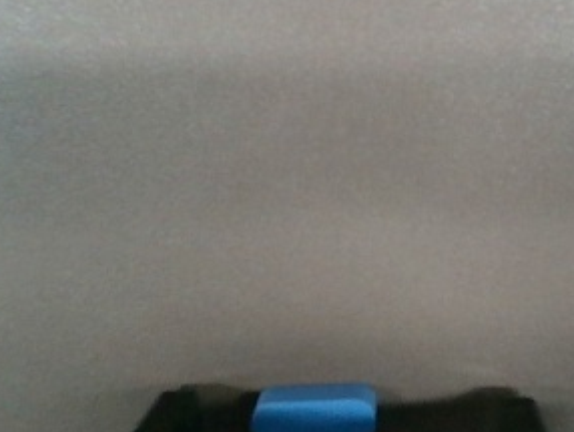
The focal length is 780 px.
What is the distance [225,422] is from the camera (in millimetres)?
162

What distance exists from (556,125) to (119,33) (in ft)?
0.274

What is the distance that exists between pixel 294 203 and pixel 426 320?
35 millimetres

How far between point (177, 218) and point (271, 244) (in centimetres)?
1.9

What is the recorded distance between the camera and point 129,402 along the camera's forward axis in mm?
163

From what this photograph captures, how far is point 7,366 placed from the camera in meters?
0.165

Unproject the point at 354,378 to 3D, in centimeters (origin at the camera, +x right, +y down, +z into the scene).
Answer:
(1.4, 3.2, 15.7)

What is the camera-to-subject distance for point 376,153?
0.147 metres

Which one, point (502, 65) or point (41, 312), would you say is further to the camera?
point (41, 312)

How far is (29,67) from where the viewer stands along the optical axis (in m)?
0.151

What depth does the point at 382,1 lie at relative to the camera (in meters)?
0.140

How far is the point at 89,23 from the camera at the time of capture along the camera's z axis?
0.148 m

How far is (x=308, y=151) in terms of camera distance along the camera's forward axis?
0.486 feet

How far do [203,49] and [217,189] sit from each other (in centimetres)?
2.7

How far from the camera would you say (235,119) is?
0.487 feet

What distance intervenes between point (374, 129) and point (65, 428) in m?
0.086

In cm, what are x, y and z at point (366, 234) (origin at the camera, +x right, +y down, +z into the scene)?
(1.6, 0.3, 15.0)

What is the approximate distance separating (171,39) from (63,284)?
5.2 cm

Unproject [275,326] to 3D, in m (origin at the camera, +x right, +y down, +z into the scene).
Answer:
(-0.002, 0.021, 0.156)
